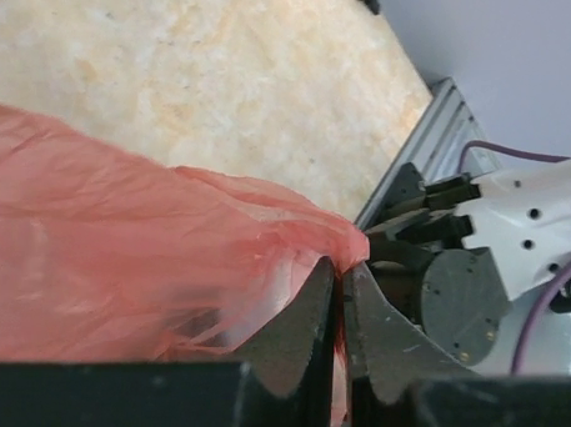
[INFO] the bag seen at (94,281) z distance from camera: 11.9 inches
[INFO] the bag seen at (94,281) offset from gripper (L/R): left by 5.5 inches
